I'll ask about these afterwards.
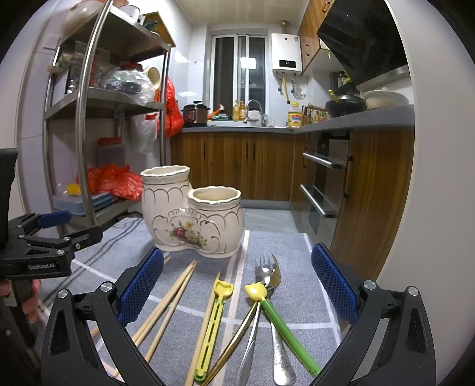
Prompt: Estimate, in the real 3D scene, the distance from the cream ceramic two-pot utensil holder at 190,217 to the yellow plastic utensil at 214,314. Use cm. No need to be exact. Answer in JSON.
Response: {"answer_cm": 14}

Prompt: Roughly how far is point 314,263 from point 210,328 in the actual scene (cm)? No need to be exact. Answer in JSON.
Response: {"answer_cm": 13}

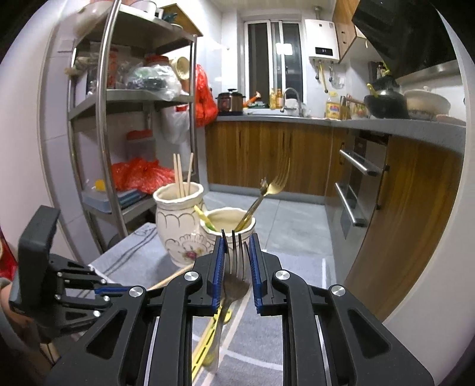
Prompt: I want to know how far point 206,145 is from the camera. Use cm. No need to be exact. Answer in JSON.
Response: {"answer_cm": 180}

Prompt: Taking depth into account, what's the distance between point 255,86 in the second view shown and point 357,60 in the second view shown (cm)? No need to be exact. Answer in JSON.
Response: {"answer_cm": 133}

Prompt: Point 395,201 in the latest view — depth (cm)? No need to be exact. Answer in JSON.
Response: {"answer_cm": 37}

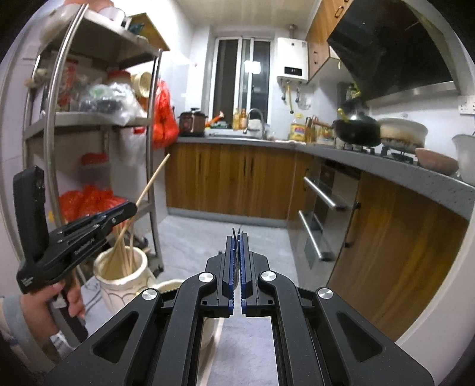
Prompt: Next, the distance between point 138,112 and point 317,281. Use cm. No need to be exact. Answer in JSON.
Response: {"answer_cm": 106}

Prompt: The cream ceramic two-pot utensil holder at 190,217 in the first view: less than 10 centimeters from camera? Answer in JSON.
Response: {"answer": false}

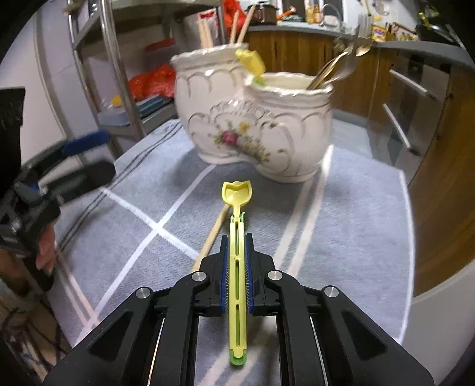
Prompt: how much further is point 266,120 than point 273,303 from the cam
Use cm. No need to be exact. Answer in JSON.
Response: {"answer_cm": 7}

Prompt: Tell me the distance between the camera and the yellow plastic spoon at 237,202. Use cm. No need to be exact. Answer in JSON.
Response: {"answer_cm": 14}

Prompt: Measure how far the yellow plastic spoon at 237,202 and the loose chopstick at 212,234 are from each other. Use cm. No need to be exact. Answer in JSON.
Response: {"answer_cm": 4}

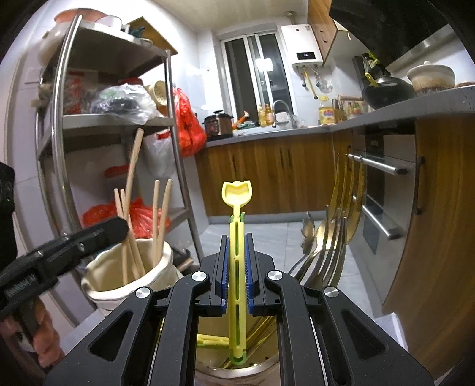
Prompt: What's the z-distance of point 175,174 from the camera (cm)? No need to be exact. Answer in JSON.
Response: {"answer_cm": 134}

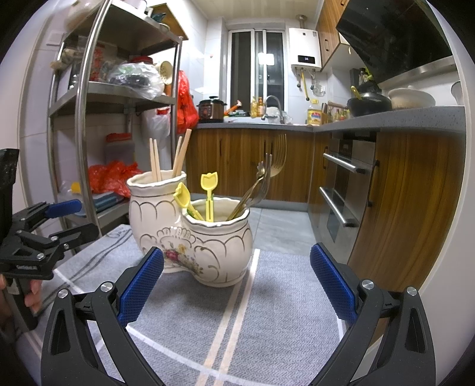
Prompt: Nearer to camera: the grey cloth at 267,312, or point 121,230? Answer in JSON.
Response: {"answer": "grey cloth at 267,312"}

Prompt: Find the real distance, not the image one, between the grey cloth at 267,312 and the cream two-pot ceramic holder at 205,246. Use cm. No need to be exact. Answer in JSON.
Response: {"answer_cm": 11}

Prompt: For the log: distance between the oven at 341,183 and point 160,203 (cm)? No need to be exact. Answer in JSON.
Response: {"answer_cm": 82}

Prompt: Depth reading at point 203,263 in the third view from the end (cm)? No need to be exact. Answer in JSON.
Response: {"answer_cm": 9}

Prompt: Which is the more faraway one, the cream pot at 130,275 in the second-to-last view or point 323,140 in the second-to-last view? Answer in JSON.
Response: {"answer": "point 323,140 in the second-to-last view"}

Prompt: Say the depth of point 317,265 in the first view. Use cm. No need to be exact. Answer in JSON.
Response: {"answer_cm": 10}

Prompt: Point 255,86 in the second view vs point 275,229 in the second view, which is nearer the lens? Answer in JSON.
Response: {"answer": "point 275,229 in the second view"}

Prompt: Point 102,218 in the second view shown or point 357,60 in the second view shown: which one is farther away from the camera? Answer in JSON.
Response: {"answer": "point 357,60 in the second view shown"}

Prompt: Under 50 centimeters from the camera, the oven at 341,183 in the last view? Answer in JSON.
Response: {"answer": false}

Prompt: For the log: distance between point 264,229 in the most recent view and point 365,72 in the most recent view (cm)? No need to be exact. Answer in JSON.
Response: {"answer_cm": 164}

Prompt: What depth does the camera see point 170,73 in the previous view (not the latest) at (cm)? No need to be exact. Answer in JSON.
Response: {"answer_cm": 69}

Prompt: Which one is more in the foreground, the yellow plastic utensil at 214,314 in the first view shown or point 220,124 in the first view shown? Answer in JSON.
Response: {"answer": "yellow plastic utensil at 214,314 in the first view shown"}

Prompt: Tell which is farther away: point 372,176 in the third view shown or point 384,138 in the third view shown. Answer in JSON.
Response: {"answer": "point 384,138 in the third view shown"}

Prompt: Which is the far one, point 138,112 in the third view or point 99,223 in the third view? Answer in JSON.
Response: {"answer": "point 138,112 in the third view"}

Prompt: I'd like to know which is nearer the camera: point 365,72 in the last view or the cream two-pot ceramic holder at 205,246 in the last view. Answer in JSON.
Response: {"answer": "cream two-pot ceramic holder at 205,246 in the last view"}

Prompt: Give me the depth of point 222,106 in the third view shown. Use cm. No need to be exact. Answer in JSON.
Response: {"answer_cm": 208}

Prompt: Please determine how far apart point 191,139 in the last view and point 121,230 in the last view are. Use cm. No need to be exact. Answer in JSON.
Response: {"answer_cm": 150}

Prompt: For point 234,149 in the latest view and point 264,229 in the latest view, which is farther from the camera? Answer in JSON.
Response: {"answer": "point 234,149 in the latest view"}

